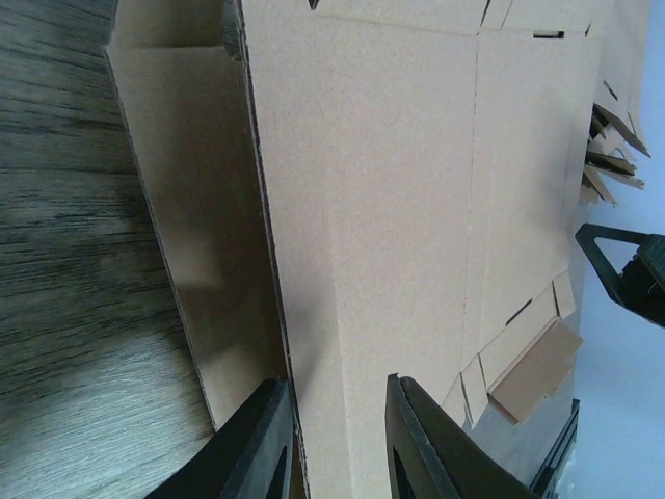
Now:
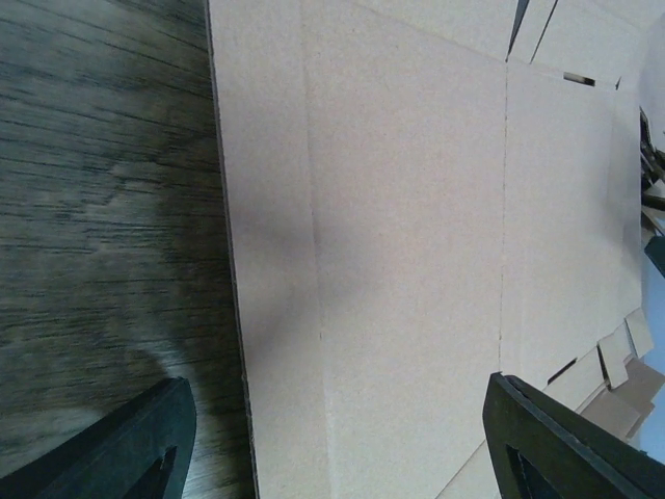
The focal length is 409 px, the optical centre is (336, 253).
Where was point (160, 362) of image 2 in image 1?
moved
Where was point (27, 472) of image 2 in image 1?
on the gripper
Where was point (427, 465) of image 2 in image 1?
out of view
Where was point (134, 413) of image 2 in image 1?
on the gripper
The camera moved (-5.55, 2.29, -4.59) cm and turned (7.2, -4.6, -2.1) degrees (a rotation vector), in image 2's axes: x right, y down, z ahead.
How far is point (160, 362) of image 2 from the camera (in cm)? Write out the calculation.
Same point in image 1: it moved, so can't triangulate
Depth: about 9.5 cm
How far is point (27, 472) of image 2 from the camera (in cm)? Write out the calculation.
Same point in image 1: it moves with the camera, so can't triangulate
Depth: about 5.6 cm
